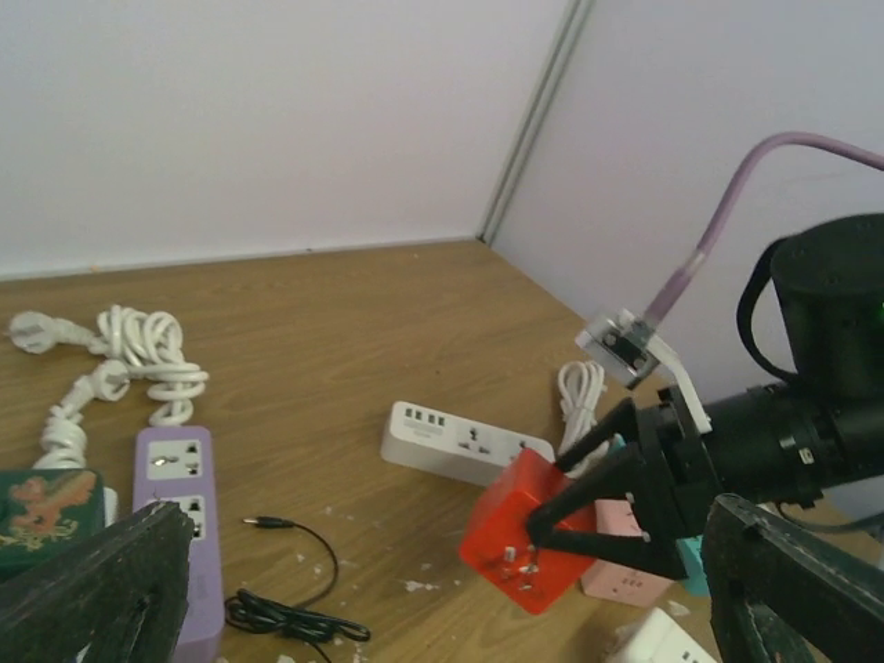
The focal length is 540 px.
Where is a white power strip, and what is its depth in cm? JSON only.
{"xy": [431, 441], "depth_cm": 47.3}
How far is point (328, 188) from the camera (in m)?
0.720
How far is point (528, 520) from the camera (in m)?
0.293
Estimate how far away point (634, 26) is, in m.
0.765
